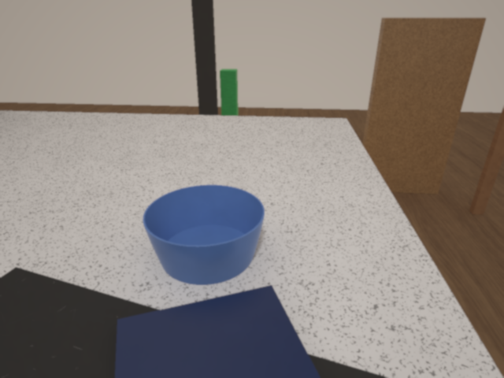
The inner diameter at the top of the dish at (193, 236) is 9.6 cm.
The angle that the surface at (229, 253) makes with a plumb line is 11 deg.
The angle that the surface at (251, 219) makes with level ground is 78 deg.
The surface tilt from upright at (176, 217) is 13 deg.
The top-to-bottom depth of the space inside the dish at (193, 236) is 3.9 cm.
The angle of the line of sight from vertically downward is 63 deg.
